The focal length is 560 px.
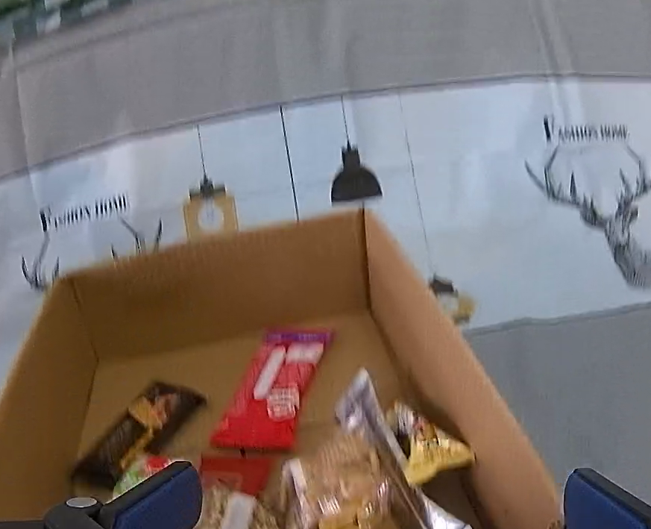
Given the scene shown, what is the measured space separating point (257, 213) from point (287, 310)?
0.560 feet

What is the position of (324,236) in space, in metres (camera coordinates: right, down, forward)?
(-0.001, -0.024, 0.477)

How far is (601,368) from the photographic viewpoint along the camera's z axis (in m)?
0.43

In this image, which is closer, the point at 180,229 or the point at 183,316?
the point at 183,316

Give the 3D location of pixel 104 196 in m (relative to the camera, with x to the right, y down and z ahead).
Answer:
(-0.260, -0.085, 0.617)

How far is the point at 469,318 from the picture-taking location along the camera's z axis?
0.54 metres

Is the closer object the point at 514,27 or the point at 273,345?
the point at 273,345

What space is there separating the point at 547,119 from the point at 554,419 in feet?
1.27

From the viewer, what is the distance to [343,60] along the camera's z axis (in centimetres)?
61.4

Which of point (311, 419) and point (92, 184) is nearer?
point (311, 419)

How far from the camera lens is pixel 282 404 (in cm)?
39.9

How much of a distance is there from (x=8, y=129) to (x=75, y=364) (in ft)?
1.14

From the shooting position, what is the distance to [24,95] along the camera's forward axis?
591mm

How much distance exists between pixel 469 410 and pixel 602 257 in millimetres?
383

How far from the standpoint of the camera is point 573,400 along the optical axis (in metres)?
0.41

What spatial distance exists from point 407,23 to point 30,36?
453 millimetres

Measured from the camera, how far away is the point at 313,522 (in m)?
0.27

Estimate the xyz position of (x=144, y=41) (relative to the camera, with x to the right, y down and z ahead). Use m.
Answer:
(-0.215, -0.265, 0.595)

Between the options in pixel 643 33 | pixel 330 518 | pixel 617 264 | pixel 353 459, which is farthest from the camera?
pixel 643 33

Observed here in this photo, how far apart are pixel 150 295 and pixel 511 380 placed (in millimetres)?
319

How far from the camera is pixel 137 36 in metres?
0.59

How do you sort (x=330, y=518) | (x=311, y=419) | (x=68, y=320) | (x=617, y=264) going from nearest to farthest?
(x=330, y=518) → (x=311, y=419) → (x=68, y=320) → (x=617, y=264)

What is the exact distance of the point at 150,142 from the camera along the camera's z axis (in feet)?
2.03
